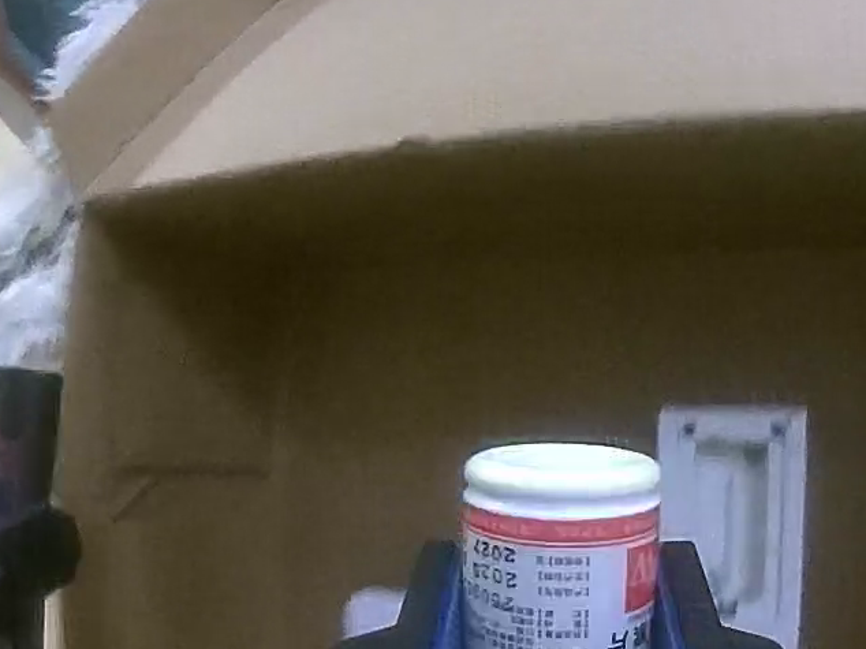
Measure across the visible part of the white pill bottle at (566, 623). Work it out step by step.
Physical size ≈ 2.4 cm
Edge pixels: (463, 622), (650, 625)
Size in the image = √((650 − 463)² + (625 − 622)²) = 187 px
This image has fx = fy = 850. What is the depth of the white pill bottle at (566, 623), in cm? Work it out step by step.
Distance from the camera = focal length × physical size / size in the image = 850 × 2.4 / 187 = 10.9 cm
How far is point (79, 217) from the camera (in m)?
0.216
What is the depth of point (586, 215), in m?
0.214
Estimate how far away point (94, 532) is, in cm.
21.6
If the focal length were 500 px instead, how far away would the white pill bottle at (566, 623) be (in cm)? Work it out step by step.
Distance from the camera = focal length × physical size / size in the image = 500 × 2.4 / 187 = 6.4 cm
